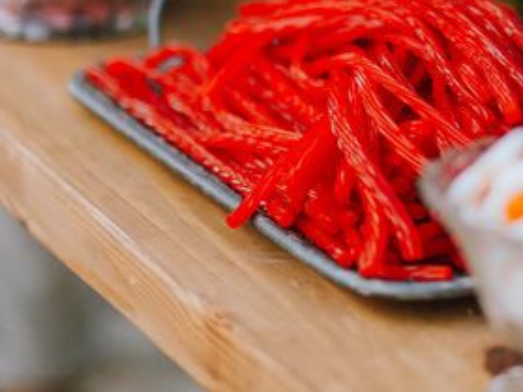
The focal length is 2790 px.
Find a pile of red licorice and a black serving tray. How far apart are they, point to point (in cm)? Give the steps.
Pile of red licorice: pixel (360, 107), depth: about 130.3 cm
Black serving tray: pixel (231, 196), depth: about 134.1 cm
Gap across the image: about 7.7 cm
Depth gap = 134.1 - 130.3 = 3.8 cm
Total distance = sqrt(gap across the image^2 + depth gap^2) = sqrt(7.7^2 + 3.8^2) = 8.6 cm
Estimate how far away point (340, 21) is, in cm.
136.6
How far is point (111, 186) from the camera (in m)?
1.390
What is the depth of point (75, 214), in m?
1.385
